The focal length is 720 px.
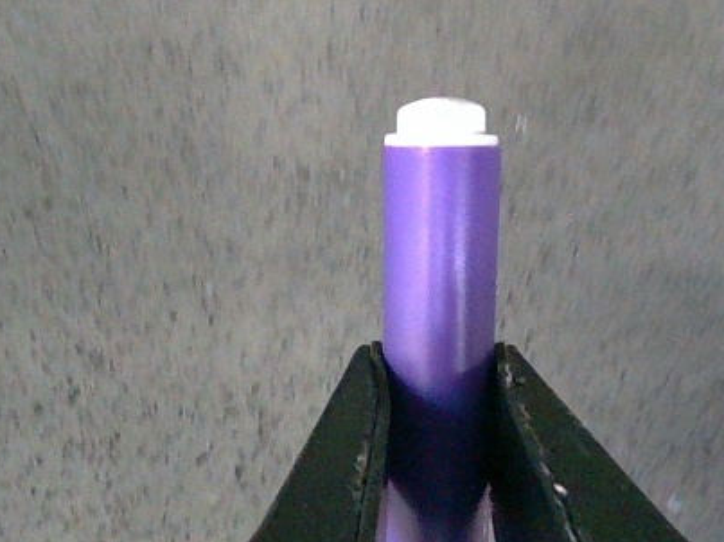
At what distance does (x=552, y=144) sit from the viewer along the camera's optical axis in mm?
257

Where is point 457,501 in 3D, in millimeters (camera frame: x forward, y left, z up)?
(91, -12, -28)

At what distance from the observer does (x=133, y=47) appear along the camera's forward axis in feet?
0.789

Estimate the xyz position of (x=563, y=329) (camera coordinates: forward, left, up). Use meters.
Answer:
(0.235, -0.066, -0.019)

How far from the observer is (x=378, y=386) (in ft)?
0.295

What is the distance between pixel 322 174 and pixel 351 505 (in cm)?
17.7

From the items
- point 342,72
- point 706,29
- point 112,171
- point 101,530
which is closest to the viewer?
point 101,530

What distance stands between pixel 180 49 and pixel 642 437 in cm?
19.9

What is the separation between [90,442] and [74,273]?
49mm

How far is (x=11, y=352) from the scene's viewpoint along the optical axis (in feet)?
0.669

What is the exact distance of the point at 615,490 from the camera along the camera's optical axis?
73 millimetres

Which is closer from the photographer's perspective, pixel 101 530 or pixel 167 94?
pixel 101 530

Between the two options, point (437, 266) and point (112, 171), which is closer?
point (437, 266)

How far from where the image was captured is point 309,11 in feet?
0.844

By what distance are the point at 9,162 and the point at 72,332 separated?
0.059 meters

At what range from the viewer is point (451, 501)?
90mm

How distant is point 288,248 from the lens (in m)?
0.227

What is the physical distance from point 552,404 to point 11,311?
0.565ft

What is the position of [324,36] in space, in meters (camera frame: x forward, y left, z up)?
(0.255, 0.014, 0.085)

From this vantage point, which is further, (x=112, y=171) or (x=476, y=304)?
(x=112, y=171)

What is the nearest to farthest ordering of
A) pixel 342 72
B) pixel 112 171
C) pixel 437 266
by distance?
pixel 437 266 → pixel 112 171 → pixel 342 72

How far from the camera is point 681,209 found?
10.17 inches

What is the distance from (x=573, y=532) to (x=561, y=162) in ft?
0.674
